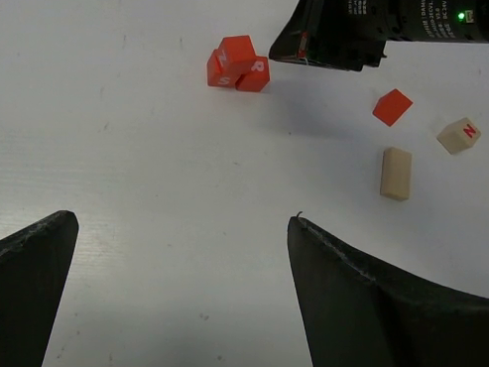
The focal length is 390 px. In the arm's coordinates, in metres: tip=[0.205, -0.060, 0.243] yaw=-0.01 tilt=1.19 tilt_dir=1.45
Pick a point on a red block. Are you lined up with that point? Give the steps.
Red block: at (236, 56)
Spot straight below the gripper: (125, 266)
Error right in the picture ≈ 0.091 m
Error up in the picture ≈ 0.202 m
Picture right, in the arm's axes = (cos(yaw), sin(yaw)) = (cos(-0.01), sin(-0.01)) = (1.000, -0.010)
Picture up, in the arm's axes = (-sin(yaw), cos(yaw)) = (0.010, 1.000)
Move = error right × picture right + error up × picture up = 0.091 × (1.000, -0.010) + 0.202 × (0.010, 1.000) = (0.093, 0.201) m
New position = tip + move = (0.205, -0.060) + (0.093, 0.201) = (0.298, 0.141) m
Length of the move = √(0.093² + 0.201²) = 0.221 m
Lined up (within 0.02 m)? 0.221 ≥ 0.02, so no
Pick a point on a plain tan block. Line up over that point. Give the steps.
Plain tan block: at (397, 160)
Spot straight below the gripper: (125, 266)
Error right in the picture ≈ 0.311 m
Error up in the picture ≈ 0.130 m
Picture right, in the arm's axes = (cos(yaw), sin(yaw)) = (cos(-0.01), sin(-0.01)) = (1.000, -0.010)
Picture up, in the arm's axes = (-sin(yaw), cos(yaw)) = (0.010, 1.000)
Move = error right × picture right + error up × picture up = 0.311 × (1.000, -0.010) + 0.130 × (0.010, 1.000) = (0.312, 0.127) m
New position = tip + move = (0.205, -0.060) + (0.312, 0.127) = (0.517, 0.067) m
Length of the move = √(0.312² + 0.127²) = 0.337 m
Lined up before moving (within 0.02 m)? 0.337 ≥ 0.02, so no
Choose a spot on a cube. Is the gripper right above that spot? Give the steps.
Cube: at (395, 103)
Spot straight below the gripper: (125, 266)
Error right in the picture ≈ 0.313 m
Error up in the picture ≈ 0.200 m
Picture right, in the arm's axes = (cos(yaw), sin(yaw)) = (cos(-0.01), sin(-0.01)) = (1.000, -0.010)
Picture up, in the arm's axes = (-sin(yaw), cos(yaw)) = (0.010, 1.000)
Move = error right × picture right + error up × picture up = 0.313 × (1.000, -0.010) + 0.200 × (0.010, 1.000) = (0.315, 0.197) m
New position = tip + move = (0.205, -0.060) + (0.315, 0.197) = (0.520, 0.137) m
Length of the move = √(0.315² + 0.197²) = 0.372 m
Lined up (within 0.02 m)? 0.372 ≥ 0.02, so no
